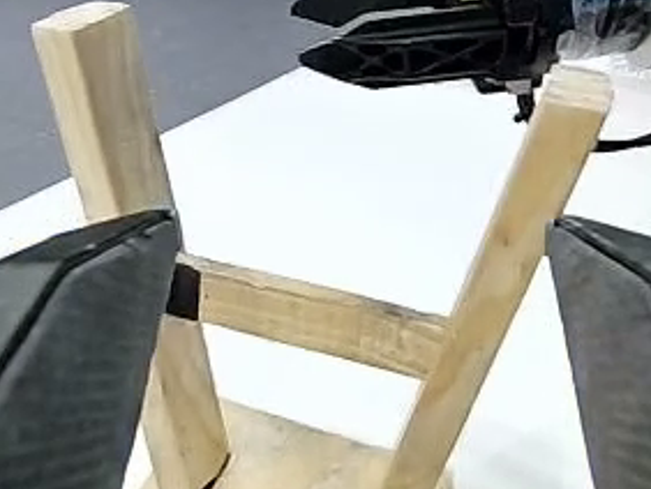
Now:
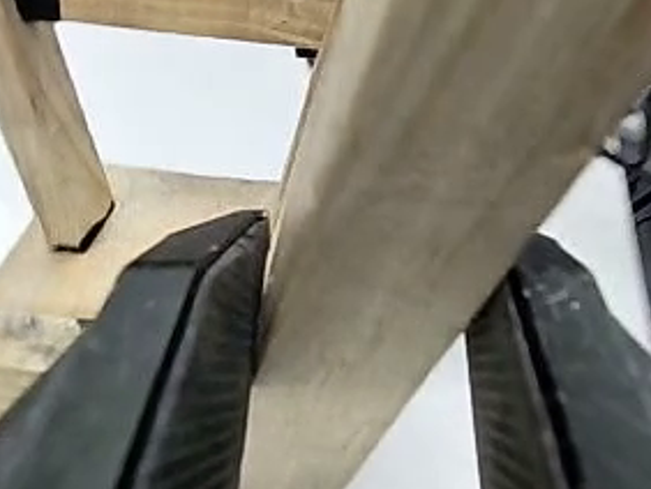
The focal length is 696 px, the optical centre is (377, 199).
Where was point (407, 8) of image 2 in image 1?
moved
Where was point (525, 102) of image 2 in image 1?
moved
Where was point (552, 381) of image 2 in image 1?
on the gripper
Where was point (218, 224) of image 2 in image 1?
moved
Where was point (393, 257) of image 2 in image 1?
moved
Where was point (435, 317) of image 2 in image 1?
moved
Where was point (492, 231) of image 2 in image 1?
moved
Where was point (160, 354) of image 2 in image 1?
on the gripper
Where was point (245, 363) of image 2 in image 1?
on the gripper
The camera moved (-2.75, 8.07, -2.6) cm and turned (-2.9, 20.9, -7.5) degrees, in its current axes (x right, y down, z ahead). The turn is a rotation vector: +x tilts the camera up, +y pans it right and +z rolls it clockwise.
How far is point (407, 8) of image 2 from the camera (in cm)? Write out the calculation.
Match in image 1: it moved, so can't triangulate
Estimated depth ≈ 5.9 cm
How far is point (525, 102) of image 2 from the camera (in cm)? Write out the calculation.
Match in image 1: it moved, so can't triangulate
Estimated depth ≈ 6.3 cm
